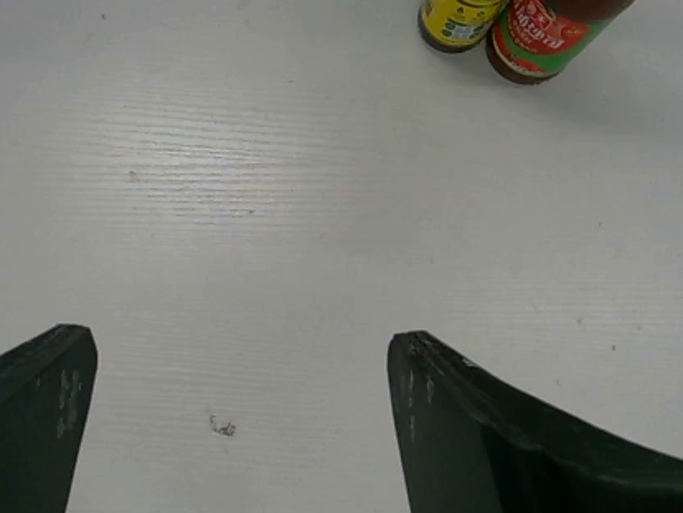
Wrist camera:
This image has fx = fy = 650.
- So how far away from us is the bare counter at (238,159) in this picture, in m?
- roughly 0.39 m
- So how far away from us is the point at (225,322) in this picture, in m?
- roughly 0.37 m
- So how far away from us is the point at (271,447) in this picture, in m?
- roughly 0.37 m
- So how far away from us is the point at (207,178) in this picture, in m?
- roughly 0.39 m
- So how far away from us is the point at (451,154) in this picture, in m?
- roughly 0.41 m
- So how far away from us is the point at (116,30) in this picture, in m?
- roughly 0.39 m
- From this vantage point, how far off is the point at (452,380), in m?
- roughly 0.11 m
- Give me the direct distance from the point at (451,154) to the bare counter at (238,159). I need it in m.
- roughly 0.13 m
